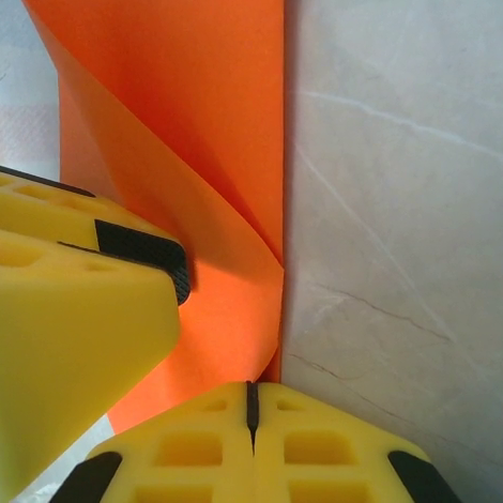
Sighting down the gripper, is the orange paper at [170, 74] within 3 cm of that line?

no

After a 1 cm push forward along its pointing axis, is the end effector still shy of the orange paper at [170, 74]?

yes

